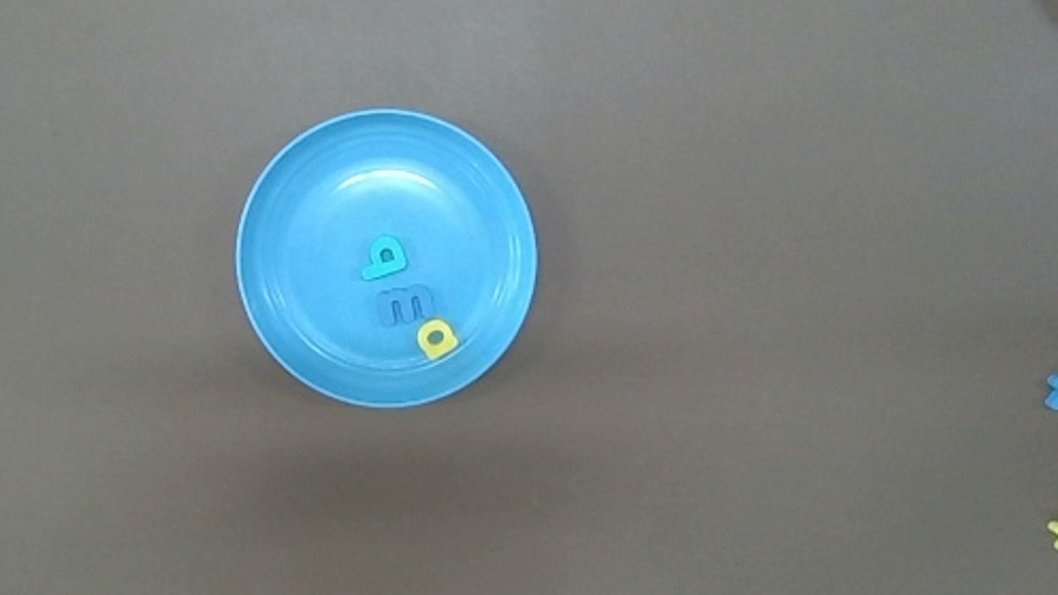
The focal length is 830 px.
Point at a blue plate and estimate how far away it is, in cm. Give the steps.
Location: (385, 248)
Edges: (237, 259), (536, 259)
Size in the image = 536 - 237 = 299 px
True size ≈ 19.6 cm
Distance = focal length × true size / size in the image = 830 × 19.6 / 299 = 54.4 cm
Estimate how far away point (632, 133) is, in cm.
55.2
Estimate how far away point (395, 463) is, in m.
0.59
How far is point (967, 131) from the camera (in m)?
0.55
